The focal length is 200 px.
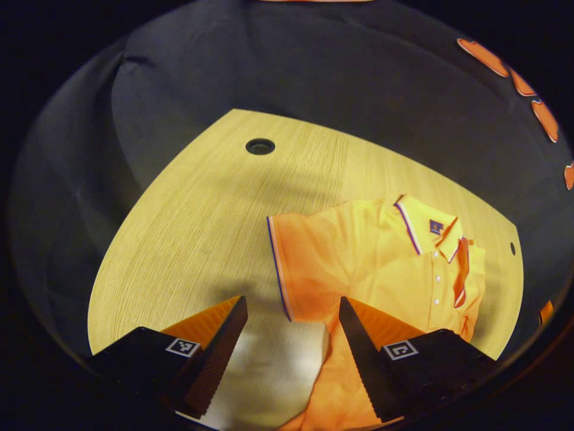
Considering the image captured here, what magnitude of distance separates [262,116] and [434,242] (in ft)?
1.494

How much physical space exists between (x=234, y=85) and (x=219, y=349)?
497 millimetres

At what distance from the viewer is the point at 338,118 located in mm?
350

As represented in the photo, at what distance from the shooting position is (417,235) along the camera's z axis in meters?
0.248

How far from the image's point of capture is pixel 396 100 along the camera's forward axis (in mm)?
258

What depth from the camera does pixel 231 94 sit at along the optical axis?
1.163ft

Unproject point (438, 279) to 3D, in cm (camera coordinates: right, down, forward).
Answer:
(24.0, 11.3, 21.7)

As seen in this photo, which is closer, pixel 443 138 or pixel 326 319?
pixel 326 319

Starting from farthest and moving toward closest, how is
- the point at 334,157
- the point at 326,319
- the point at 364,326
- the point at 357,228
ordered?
the point at 334,157 > the point at 357,228 > the point at 326,319 > the point at 364,326

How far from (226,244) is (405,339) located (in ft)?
0.708

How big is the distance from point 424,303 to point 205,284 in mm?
302

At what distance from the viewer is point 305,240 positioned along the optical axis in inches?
9.53

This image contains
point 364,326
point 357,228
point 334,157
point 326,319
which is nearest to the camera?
point 364,326

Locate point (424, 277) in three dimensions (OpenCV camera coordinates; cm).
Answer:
(20.5, 10.4, 21.7)

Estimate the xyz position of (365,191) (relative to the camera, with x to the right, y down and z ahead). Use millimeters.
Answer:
(129, -45, 297)

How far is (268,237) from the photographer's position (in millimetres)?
240

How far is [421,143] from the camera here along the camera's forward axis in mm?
317

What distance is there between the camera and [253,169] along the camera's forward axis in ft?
0.969

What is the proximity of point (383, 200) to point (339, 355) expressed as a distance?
27.1 cm

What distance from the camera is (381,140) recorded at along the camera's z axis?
36.1cm

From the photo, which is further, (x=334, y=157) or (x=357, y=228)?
(x=334, y=157)

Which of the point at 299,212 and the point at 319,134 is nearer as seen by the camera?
the point at 299,212

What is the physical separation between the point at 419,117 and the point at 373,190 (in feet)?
0.695
